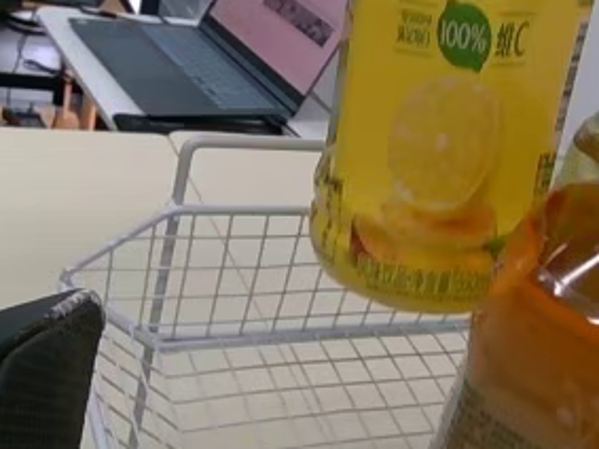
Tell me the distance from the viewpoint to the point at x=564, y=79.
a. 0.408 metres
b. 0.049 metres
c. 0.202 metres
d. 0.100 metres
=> c. 0.202 metres
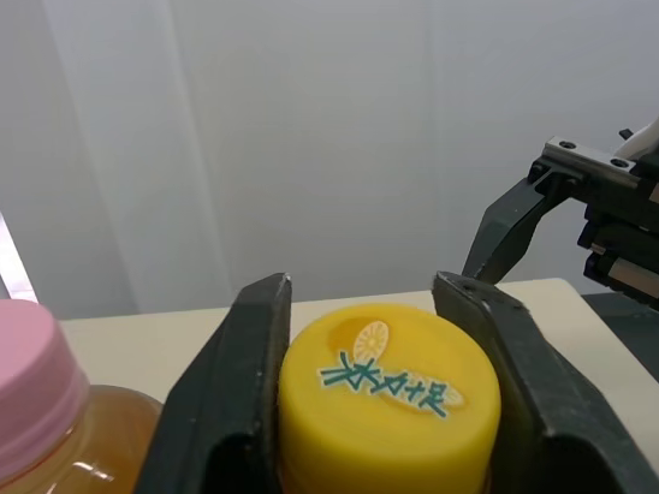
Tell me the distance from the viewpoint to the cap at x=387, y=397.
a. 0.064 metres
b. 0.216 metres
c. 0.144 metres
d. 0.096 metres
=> a. 0.064 metres
